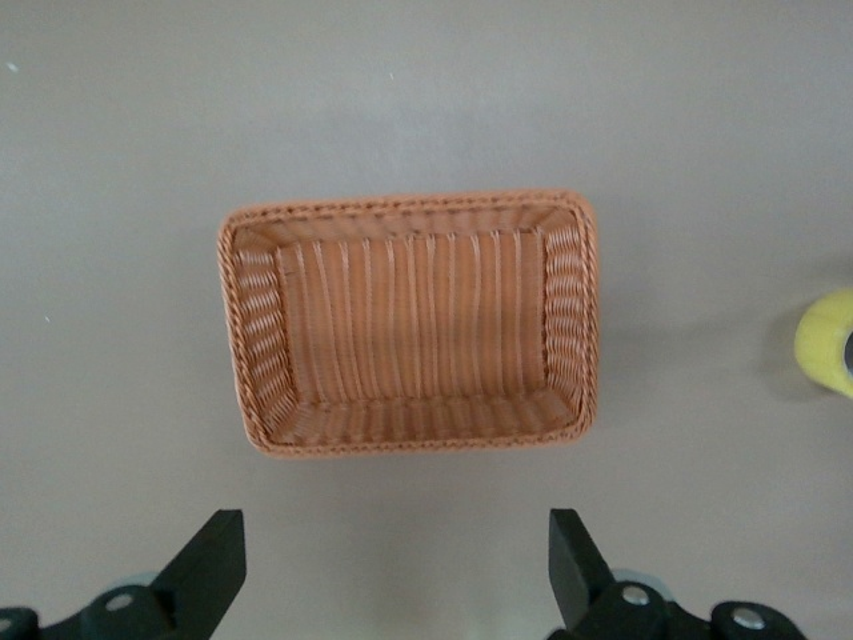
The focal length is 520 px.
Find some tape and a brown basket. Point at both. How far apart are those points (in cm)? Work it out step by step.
Tape: at (824, 332), depth ≈ 52.1 cm
Brown basket: at (397, 323), depth ≈ 53.9 cm
Difference across the image ≈ 43.5 cm
Depth difference = 53.9 - 52.1 = 1.8 cm
Distance = √(difference across the image² + depth difference²) = √(43.5² + 1.8²) = 43.5 cm
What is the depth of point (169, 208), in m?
0.520
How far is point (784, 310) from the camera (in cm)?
54.5
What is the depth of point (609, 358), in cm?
55.4
